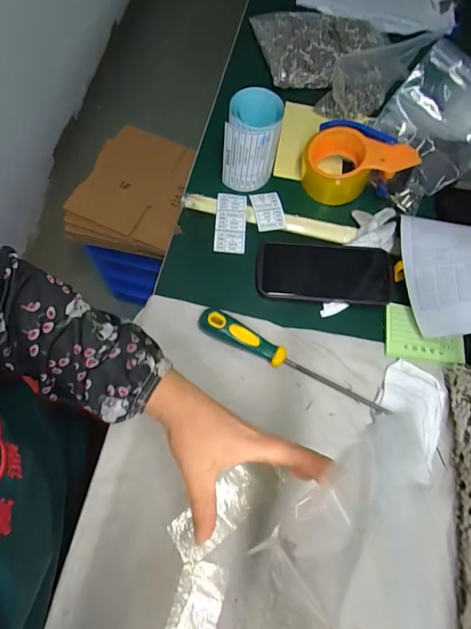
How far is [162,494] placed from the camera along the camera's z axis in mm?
380

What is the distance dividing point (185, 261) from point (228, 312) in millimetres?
101

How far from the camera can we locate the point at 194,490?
0.274 m

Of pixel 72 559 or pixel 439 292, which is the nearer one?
pixel 72 559

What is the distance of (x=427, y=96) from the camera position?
1.671ft

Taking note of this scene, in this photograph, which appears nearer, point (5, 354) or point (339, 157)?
point (5, 354)

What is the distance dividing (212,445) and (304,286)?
0.252 meters

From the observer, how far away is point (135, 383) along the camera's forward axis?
11.20 inches

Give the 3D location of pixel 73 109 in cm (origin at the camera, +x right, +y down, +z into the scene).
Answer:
(-60.1, -75.9, 138.2)

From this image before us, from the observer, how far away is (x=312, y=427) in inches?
16.59

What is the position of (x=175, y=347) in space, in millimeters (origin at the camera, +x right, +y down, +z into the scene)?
(-70, 38, 436)

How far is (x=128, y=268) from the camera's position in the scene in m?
0.964

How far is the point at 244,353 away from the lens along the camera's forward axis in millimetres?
435

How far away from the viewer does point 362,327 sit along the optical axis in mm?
465

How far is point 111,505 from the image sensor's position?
37.5cm

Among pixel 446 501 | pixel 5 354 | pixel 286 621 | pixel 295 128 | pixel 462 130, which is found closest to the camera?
pixel 5 354

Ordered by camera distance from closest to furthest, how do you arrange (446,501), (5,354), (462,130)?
(5,354)
(446,501)
(462,130)

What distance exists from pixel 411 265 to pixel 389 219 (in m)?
0.100

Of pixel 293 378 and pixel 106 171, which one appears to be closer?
pixel 293 378

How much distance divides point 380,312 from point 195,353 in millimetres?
236

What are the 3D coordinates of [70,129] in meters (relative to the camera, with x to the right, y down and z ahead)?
(-0.636, -0.714, 1.435)

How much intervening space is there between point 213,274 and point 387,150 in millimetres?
275

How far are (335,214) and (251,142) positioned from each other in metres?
0.165
